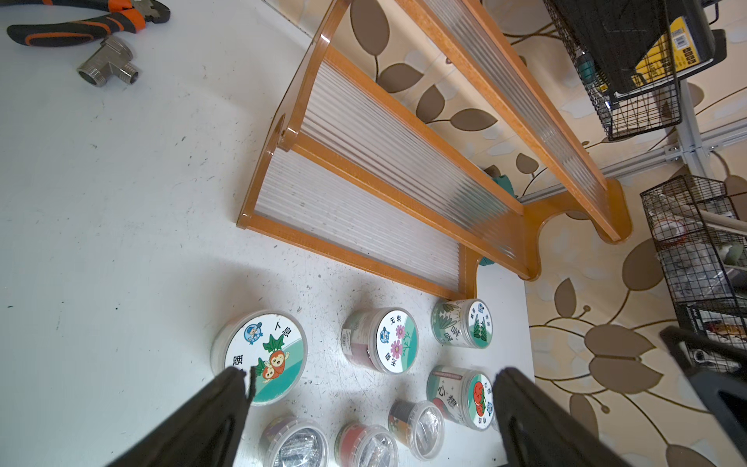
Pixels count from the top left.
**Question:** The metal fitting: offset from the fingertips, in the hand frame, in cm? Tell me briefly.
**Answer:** 29.4 cm left, 11.6 cm up and 27.6 cm forward to reach the metal fitting.

